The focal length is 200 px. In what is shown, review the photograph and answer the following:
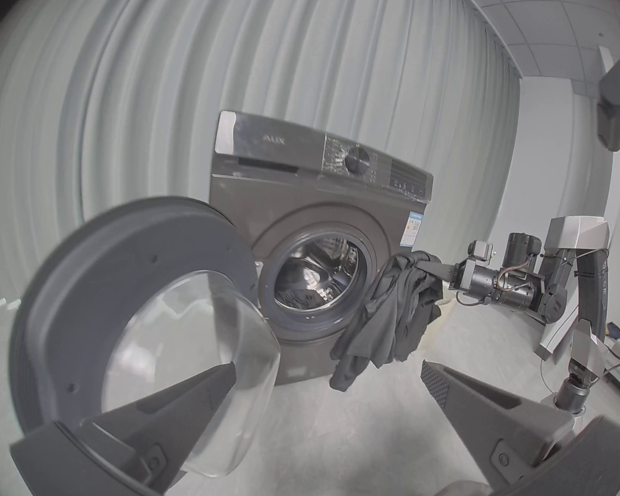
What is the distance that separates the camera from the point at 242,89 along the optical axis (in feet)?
2.371

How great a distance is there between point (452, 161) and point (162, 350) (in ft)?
6.050

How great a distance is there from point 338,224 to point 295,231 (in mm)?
113

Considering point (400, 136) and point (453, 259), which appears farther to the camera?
point (453, 259)

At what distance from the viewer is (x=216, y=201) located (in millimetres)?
382

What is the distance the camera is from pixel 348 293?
0.675 metres

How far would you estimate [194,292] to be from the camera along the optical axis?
21.2 centimetres

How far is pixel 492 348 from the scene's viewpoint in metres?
0.999

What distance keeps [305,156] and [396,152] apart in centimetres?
100.2

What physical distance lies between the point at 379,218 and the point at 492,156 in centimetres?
193.5

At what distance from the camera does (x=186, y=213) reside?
0.193m

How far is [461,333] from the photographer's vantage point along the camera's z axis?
115.7 cm

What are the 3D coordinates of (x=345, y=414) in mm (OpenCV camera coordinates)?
(128, 628, 593)

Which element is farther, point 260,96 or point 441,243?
point 441,243

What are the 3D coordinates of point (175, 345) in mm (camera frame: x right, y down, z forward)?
(-136, 94, 163)

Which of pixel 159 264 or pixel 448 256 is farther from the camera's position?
pixel 448 256

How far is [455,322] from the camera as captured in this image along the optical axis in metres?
1.285

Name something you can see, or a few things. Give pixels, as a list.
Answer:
- plain white wall (543, 164)
